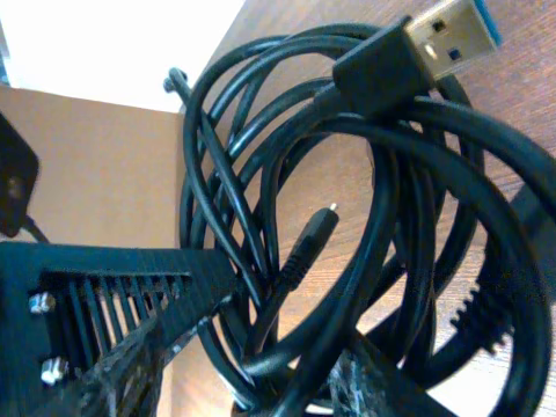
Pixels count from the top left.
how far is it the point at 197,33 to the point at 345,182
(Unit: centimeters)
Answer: 47 centimeters
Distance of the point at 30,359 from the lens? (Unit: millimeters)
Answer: 98 millimeters
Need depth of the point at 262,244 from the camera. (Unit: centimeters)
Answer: 13 centimeters
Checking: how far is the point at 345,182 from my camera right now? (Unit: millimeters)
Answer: 347 millimeters
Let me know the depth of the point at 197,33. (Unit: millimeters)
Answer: 653 millimeters
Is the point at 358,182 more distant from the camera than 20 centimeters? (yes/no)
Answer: yes
